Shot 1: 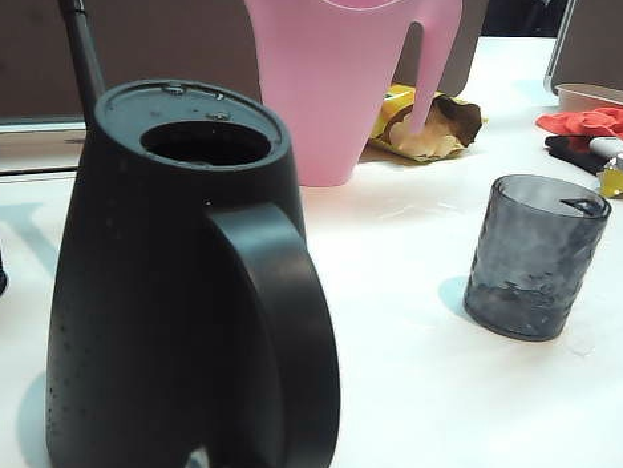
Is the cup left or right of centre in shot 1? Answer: right
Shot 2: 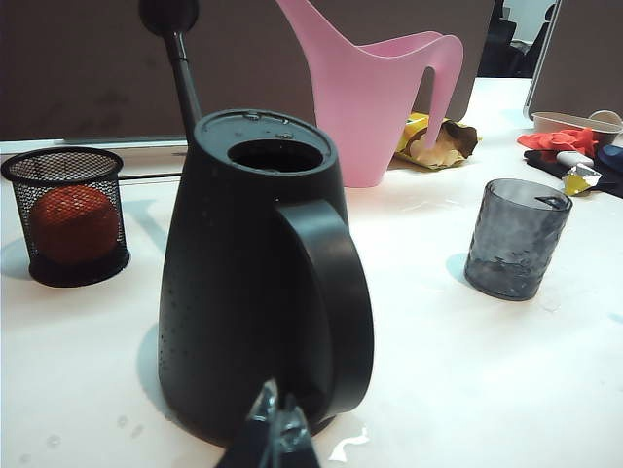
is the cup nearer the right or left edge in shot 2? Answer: right
